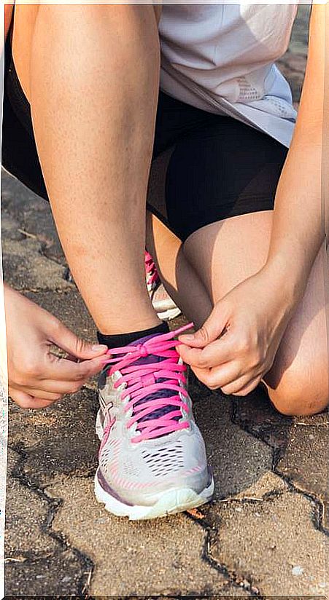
distance camera the rubber outsole at 160,505
Answer:
114.2 centimetres.
distance camera the black ankle sock
Answer:
120.7 centimetres.
distance camera the running shoe at 149,434
Answer:
117.9 centimetres.
